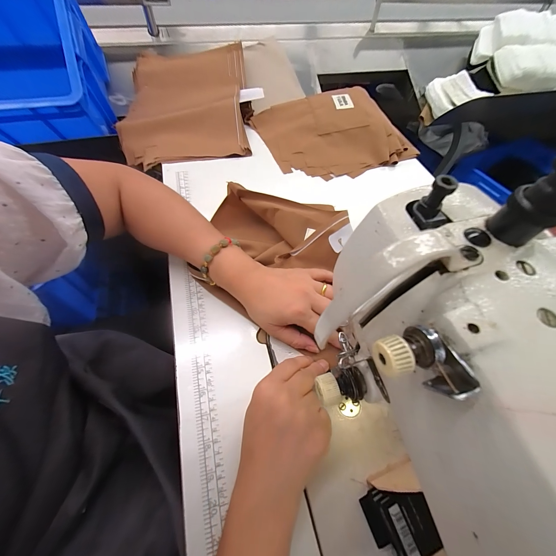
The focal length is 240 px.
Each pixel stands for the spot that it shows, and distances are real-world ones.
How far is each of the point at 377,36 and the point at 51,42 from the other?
0.95 m

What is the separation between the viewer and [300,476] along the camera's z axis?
7.64 inches

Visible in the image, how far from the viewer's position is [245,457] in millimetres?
200

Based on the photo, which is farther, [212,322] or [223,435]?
[212,322]

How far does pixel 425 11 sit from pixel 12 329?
4.488 feet

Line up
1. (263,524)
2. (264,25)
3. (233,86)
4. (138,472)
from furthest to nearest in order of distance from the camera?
(264,25) > (233,86) > (138,472) > (263,524)

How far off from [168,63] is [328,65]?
1.631 ft

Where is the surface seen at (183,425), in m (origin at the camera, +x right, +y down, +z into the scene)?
(-0.100, 0.156, 0.253)

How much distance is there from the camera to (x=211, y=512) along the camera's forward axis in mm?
220

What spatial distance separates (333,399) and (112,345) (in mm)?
376

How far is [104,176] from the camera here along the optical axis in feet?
0.95

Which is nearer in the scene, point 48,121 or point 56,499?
point 56,499

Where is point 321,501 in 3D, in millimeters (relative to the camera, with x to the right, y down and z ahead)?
(41, 212, 226)

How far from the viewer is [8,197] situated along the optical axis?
21.6 centimetres

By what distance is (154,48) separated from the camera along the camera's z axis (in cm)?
68.8

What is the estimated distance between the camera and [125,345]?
1.257 feet

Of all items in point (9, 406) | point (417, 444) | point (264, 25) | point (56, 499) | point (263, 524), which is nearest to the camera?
point (417, 444)

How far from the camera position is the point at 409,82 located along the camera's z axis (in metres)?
0.82

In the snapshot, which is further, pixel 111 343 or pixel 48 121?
pixel 48 121

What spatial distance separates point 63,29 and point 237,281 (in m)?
0.59

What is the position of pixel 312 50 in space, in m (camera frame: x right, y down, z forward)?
(0.112, -0.737, 0.774)

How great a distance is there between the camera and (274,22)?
2.479 feet

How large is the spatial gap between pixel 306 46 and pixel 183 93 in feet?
1.49
